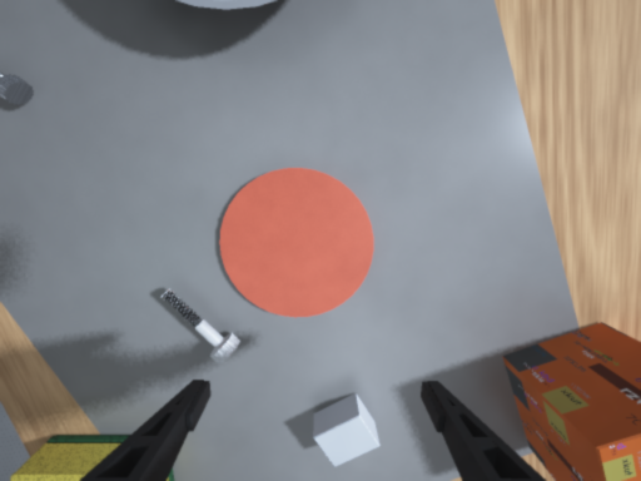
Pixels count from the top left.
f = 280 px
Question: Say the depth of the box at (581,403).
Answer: 15.0 centimetres

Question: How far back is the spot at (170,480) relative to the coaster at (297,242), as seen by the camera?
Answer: 4.1 centimetres

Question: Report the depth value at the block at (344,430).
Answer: 18.8 centimetres

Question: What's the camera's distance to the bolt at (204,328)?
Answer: 18.0 centimetres

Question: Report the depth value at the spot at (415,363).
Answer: 20.0 centimetres

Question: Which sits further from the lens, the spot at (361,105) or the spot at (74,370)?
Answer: the spot at (74,370)

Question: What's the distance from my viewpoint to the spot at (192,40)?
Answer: 15.5 centimetres

